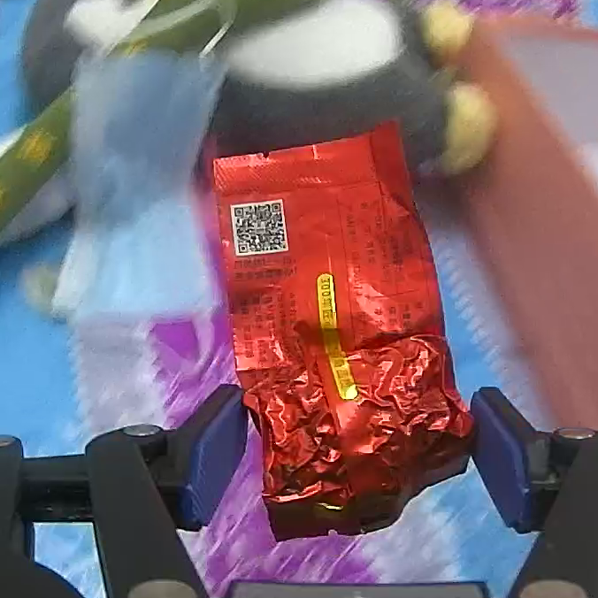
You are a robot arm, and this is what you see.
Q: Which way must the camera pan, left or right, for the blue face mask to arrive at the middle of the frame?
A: Left.
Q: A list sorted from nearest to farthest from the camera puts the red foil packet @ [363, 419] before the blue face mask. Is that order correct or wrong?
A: Correct.
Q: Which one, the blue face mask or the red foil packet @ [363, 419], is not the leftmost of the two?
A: The red foil packet.
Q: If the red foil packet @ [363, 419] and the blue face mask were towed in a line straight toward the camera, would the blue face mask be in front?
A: No.
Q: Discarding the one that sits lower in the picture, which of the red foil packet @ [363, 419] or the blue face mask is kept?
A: The blue face mask.
